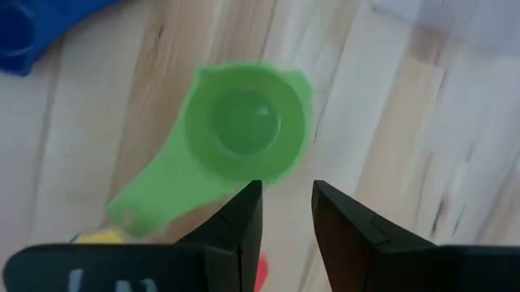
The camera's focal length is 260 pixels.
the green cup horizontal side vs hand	left
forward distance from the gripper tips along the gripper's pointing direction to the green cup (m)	0.08
